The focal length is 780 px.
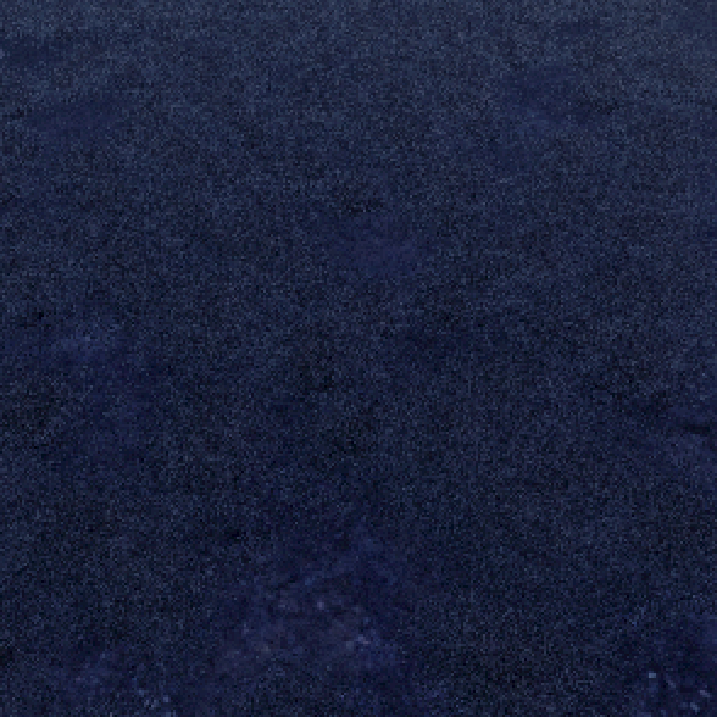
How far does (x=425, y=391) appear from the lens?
5842 mm

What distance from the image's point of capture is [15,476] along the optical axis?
5185 millimetres

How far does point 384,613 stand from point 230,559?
3.15 ft

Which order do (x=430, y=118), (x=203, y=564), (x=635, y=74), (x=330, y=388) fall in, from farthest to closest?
(x=635, y=74) > (x=430, y=118) > (x=330, y=388) > (x=203, y=564)

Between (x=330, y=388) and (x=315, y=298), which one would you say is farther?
(x=315, y=298)

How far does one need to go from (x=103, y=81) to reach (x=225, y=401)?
666 cm

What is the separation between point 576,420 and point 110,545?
3.20 m

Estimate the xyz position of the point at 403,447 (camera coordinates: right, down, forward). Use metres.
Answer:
(0.26, 0.56, 5.47)

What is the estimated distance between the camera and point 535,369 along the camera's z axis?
6.48 m

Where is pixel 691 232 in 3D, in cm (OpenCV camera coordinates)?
(297, -121, 766)

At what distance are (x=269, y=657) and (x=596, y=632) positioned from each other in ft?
5.94

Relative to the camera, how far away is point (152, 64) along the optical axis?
1011 cm

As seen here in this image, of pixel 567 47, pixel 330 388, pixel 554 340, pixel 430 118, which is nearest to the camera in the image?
pixel 330 388

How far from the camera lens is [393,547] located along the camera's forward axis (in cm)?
535

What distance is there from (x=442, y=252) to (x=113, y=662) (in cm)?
423

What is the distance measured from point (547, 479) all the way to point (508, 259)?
2203 millimetres

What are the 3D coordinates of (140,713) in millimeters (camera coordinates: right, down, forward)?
(-1163, 1818, 4254)

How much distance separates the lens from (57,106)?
971 centimetres

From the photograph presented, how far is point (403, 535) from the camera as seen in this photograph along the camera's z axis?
5.27m

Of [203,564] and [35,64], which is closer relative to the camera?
[203,564]

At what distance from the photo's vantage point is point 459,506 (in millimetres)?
5292

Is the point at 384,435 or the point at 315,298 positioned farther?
the point at 315,298

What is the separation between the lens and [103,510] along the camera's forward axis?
5.12 meters
